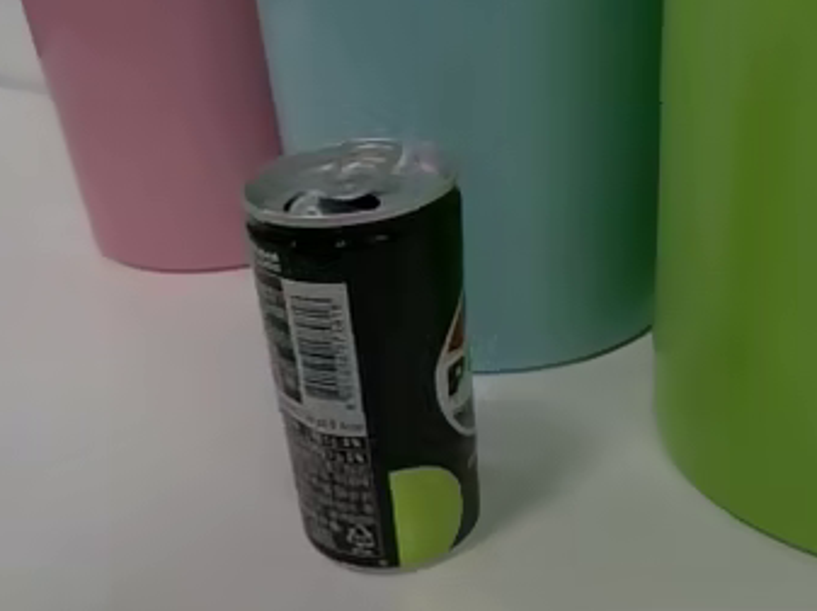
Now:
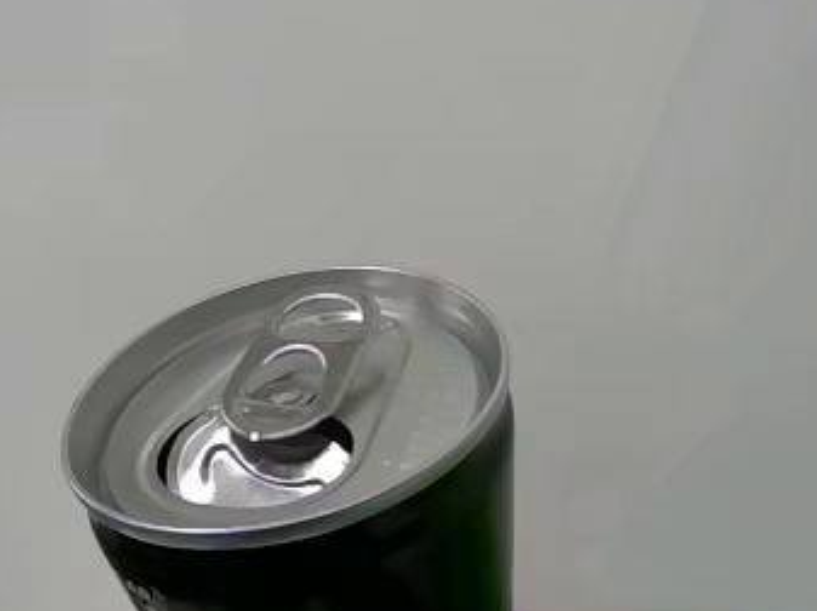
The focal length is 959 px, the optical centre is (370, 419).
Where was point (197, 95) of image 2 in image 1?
out of view
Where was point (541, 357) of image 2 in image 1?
out of view
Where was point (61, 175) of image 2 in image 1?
out of view
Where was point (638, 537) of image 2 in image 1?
out of view
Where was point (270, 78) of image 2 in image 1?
out of view
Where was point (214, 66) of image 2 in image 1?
out of view
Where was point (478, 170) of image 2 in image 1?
out of view
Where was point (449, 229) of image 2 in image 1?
out of view
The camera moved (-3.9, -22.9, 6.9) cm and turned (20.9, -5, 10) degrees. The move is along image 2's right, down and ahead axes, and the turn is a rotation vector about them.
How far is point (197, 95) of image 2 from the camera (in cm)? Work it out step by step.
Same point in image 1: out of view, so can't triangulate
Estimated depth ≈ 41.1 cm
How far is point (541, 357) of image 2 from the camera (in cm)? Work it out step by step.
Same point in image 1: out of view, so can't triangulate
Estimated depth ≈ 34.3 cm
